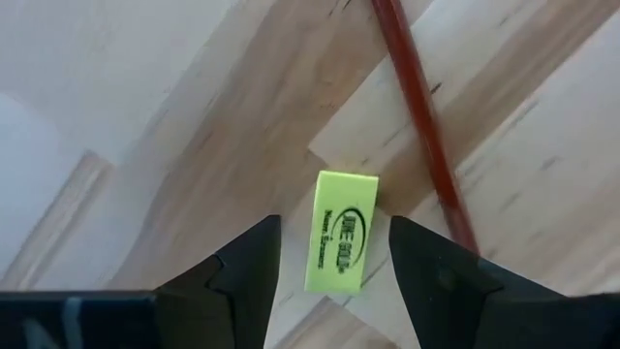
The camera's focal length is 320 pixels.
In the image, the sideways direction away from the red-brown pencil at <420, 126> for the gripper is left.
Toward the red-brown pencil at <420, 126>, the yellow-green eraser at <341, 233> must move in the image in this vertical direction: up.
